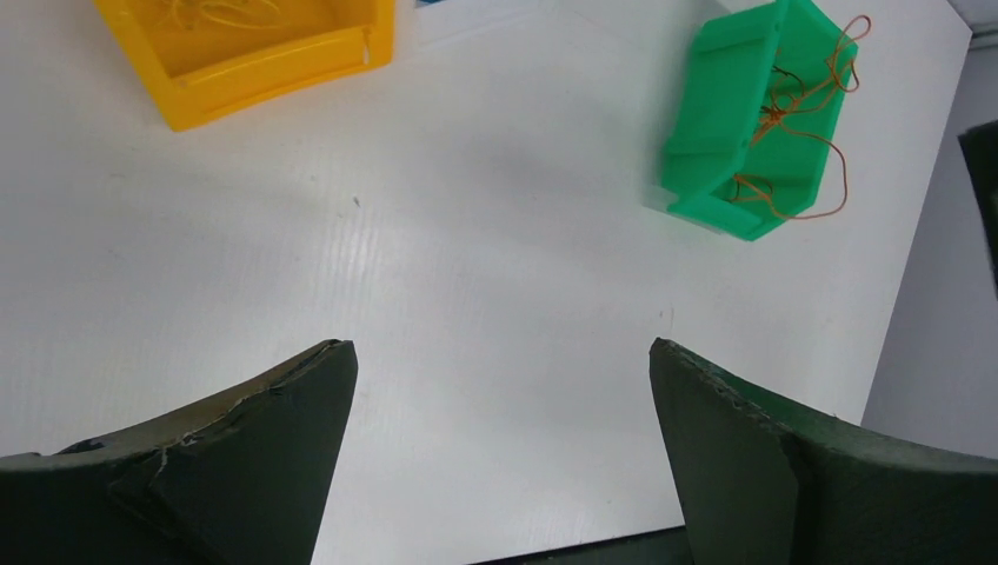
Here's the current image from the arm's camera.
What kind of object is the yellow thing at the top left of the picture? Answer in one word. Bin
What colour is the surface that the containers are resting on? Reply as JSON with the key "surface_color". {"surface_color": "white"}
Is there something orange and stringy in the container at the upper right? Yes, there is.
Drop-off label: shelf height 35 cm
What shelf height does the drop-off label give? 35 cm
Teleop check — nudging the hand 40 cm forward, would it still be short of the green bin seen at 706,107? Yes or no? no
